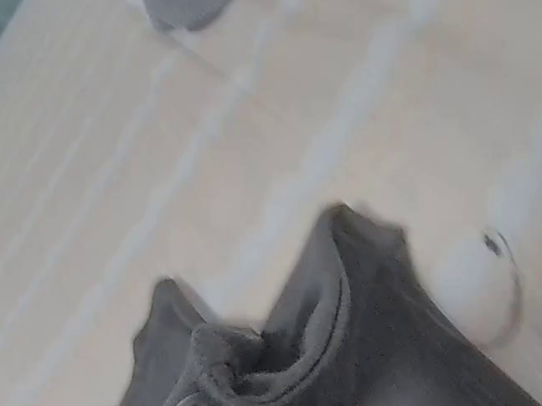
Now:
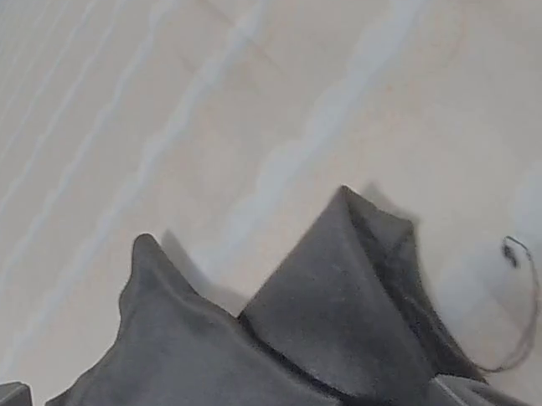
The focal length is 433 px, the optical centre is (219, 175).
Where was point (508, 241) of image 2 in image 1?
[488, 234]
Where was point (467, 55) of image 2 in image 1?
[436, 88]
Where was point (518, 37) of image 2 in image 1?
[477, 69]
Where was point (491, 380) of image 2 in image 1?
[491, 354]
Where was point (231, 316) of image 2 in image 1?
[246, 336]
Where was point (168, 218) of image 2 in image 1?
[178, 258]
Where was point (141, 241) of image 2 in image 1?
[161, 281]
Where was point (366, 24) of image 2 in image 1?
[349, 71]
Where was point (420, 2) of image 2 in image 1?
[394, 49]
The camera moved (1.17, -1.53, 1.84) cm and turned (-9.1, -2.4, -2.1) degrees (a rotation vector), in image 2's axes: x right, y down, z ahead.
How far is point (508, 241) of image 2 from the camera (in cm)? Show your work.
In image 1: (488, 234)
Lens distortion: too large to triangulate
Estimated depth ≈ 10.3 cm
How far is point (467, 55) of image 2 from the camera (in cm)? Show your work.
In image 1: (436, 88)
Lens distortion: too large to triangulate
Estimated depth ≈ 12.3 cm
